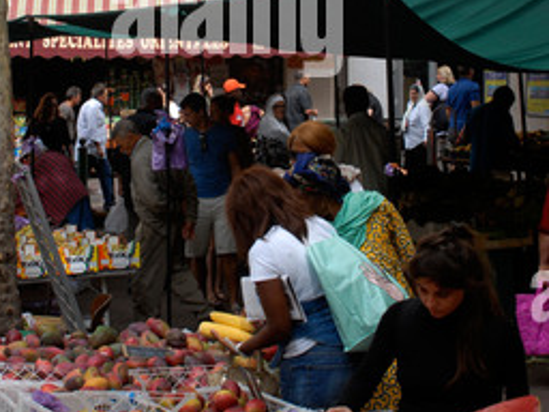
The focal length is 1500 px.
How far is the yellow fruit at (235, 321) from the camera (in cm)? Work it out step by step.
Opposite edges: (209, 313), (255, 328)
Real span ≈ 20.1 cm
Apparent span = √((255 - 209)² + (328 - 313)²) = 48 px
Depth = focal length × real span / apparent span = 1500 × 20.1 / 48 = 628.1 cm
